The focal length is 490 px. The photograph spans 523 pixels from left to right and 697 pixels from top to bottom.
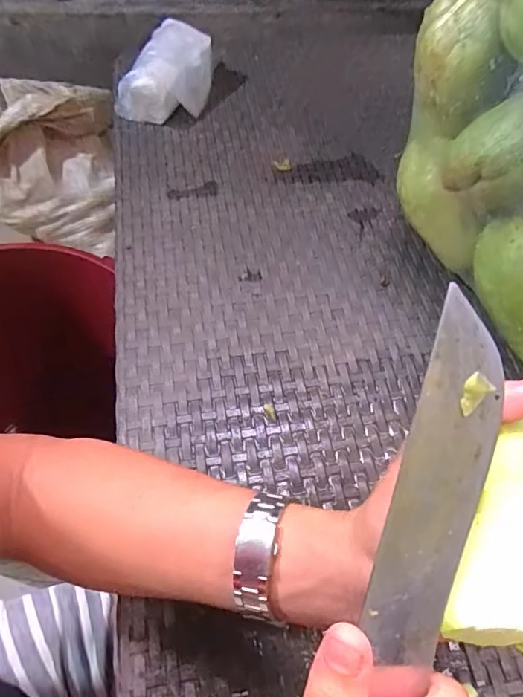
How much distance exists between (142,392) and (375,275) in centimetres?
25.0

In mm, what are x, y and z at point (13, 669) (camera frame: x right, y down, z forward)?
(-223, 289, 412)

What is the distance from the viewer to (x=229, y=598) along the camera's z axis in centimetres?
23.5

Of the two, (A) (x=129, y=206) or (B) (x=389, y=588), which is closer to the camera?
(B) (x=389, y=588)

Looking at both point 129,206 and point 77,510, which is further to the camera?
point 129,206

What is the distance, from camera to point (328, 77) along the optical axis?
0.676 m

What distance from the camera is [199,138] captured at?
595 mm

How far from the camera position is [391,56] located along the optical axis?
70.0 cm

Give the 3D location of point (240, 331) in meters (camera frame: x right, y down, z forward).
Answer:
(-0.019, -0.012, 0.444)

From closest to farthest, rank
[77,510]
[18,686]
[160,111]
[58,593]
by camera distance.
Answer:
[77,510] < [18,686] < [58,593] < [160,111]

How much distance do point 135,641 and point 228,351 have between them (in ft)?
0.768

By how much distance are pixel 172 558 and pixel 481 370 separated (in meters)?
0.179

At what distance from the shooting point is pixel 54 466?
0.959 feet

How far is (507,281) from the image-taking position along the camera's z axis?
372mm

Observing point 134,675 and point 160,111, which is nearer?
point 134,675

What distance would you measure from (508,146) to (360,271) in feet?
0.557

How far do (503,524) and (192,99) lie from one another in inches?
23.65

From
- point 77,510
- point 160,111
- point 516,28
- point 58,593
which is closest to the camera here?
point 77,510

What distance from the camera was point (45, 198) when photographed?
1.274 m

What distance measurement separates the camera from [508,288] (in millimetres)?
372

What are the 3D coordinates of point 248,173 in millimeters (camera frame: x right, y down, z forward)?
(-14, -190, 565)

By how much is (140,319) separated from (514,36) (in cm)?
34.2

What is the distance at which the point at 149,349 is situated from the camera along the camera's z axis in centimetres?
42.9
